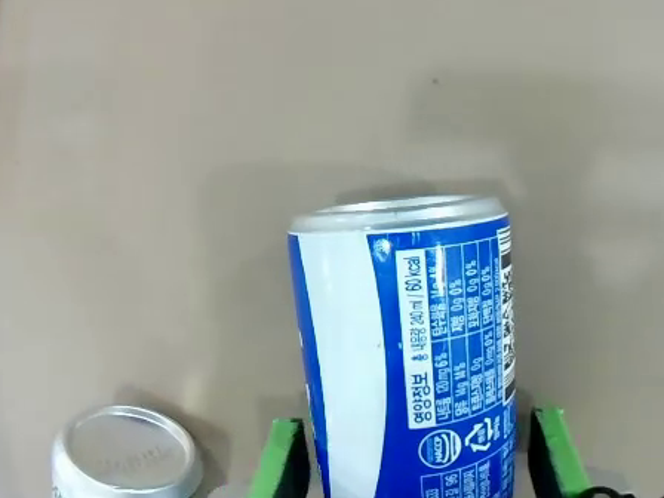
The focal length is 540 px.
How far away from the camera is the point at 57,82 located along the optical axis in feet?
0.561

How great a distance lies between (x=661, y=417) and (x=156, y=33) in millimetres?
193

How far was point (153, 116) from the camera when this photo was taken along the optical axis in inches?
6.33

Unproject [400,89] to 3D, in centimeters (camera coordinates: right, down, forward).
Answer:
(1.8, -4.3, 13.8)

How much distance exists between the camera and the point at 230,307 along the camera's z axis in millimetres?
162

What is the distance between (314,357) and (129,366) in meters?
0.100

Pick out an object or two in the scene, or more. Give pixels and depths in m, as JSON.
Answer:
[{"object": "blue can", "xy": [403, 403], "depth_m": 0.098}]

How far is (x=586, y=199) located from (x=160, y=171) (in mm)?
125

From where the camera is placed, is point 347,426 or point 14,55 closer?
point 347,426

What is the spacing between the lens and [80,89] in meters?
0.168

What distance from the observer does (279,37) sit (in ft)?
0.477

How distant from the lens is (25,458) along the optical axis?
0.208m

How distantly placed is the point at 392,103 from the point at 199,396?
111 millimetres

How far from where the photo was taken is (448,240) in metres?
0.094

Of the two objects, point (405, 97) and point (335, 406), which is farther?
point (405, 97)

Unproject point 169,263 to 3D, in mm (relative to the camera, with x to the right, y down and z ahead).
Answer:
(-52, 4, 166)

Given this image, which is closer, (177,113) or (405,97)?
(405,97)

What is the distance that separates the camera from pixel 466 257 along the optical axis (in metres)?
0.096
